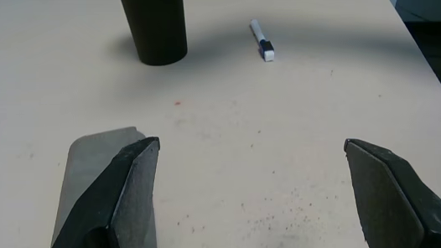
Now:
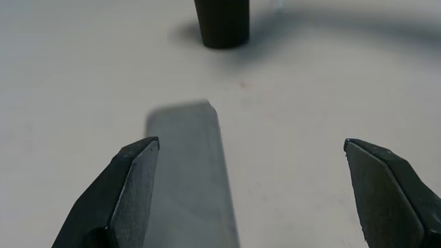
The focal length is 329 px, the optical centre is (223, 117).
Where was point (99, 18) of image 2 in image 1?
[31, 33]
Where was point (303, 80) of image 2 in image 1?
[240, 96]
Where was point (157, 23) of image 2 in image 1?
[93, 37]
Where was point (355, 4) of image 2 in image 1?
[294, 12]
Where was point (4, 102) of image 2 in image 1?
out of view
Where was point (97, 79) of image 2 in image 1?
[24, 103]
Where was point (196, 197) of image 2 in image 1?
hidden
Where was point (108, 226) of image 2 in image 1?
on the gripper
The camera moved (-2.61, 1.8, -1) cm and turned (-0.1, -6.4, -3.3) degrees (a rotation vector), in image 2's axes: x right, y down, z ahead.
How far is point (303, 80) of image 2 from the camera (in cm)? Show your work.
In image 1: (240, 96)
Lens distortion: small
With the camera's turn undone = (240, 96) rotated by (0.1, 6.4, 3.3) degrees = (278, 97)
Shift in x = 278 − 303 = -25 px
Pixels from centre = 278 − 223 = 55 px
Depth = (focal length × move right − pixels from centre × move ahead) ÷ shift = (329 × (-2.61) − 55 × (-1)) ÷ (-25) = (-858.69 − (-55)) ÷ (-25) = -803.69 ÷ (-25) = 32.1 cm
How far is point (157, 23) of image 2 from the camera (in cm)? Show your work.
In image 1: (93, 37)
Lens distortion: small
With the camera's turn undone = (93, 37) rotated by (0.1, 6.4, 3.3) degrees = (138, 33)
Shift in x = 138 − 157 = -19 px
Pixels from centre = 138 − 223 = -85 px
Depth = (focal length × move right − pixels from centre × move ahead) ÷ shift = (329 × (-2.61) − (-85) × (-1)) ÷ (-19) = (-858.69 − 85) ÷ (-19) = -943.69 ÷ (-19) = 49.7 cm
